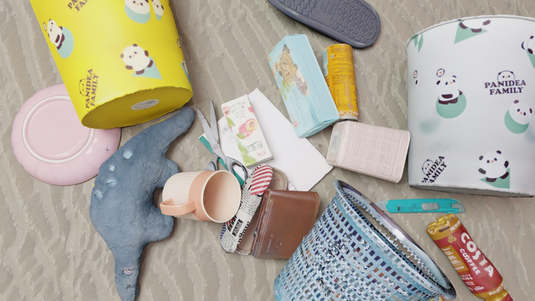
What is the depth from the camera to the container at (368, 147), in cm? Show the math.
Edges: (330, 140), (406, 157)
True size across the view ≈ 13.6 cm
Apparent size = √((406 - 330)² + (157 - 140)²) = 78 px
Focal length ≈ 380 px
Distance = focal length · true size / apparent size = 380 · 13.6 / 78 = 66.3 cm
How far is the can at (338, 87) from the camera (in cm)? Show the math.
Edges: (336, 43), (343, 120)
True size across the view ≈ 14.3 cm
Apparent size = √((343 - 336)² + (120 - 43)²) = 77 px
Distance = focal length · true size / apparent size = 380 · 14.3 / 77 = 70.6 cm
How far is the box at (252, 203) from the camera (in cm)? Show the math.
Edges: (280, 170), (220, 245)
True size across the view ≈ 16.1 cm
Apparent size = √((280 - 220)² + (245 - 170)²) = 96 px
Distance = focal length · true size / apparent size = 380 · 16.1 / 96 = 63.7 cm
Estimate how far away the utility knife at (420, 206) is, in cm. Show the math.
Edges: (377, 205), (463, 206)
True size across the view ≈ 15.8 cm
Apparent size = √((463 - 377)² + (206 - 205)²) = 86 px
Distance = focal length · true size / apparent size = 380 · 15.8 / 86 = 69.8 cm
